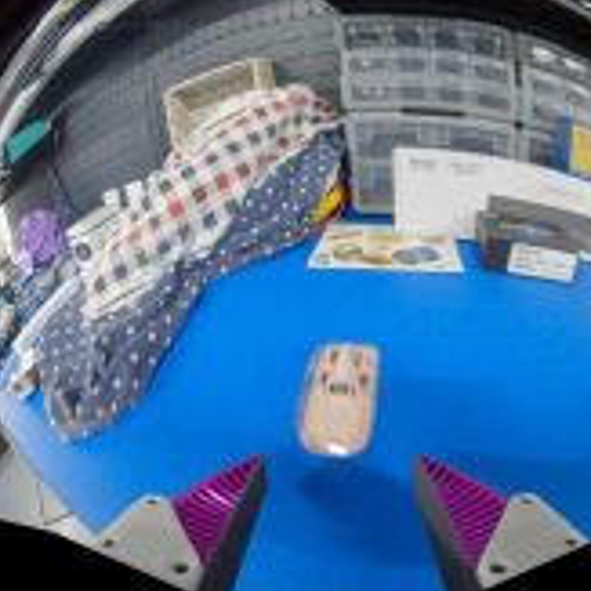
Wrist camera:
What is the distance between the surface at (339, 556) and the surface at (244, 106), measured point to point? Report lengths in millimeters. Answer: 593
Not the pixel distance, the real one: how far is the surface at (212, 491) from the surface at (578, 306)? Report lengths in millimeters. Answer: 435
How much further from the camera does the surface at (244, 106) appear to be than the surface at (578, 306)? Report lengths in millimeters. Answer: 186
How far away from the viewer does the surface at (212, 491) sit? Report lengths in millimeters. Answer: 108
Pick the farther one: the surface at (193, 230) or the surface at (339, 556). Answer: surface at (193, 230)
